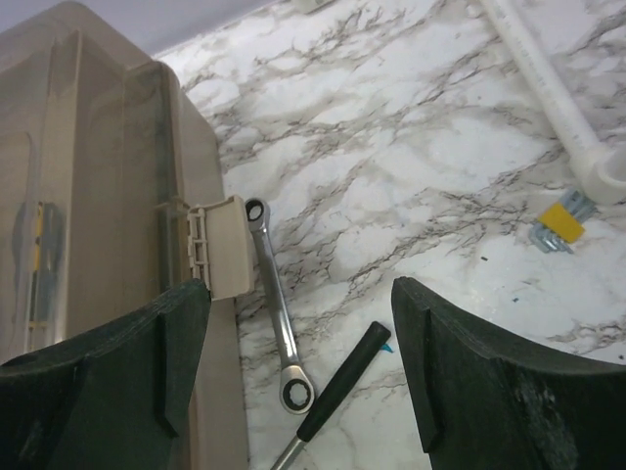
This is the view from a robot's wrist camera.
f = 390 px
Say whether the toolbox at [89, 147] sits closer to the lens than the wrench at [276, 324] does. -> Yes
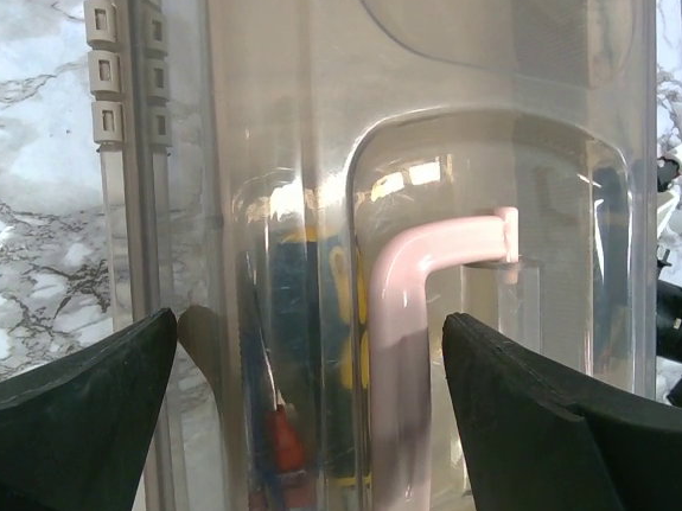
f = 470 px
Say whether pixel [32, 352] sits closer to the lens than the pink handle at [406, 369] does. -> No
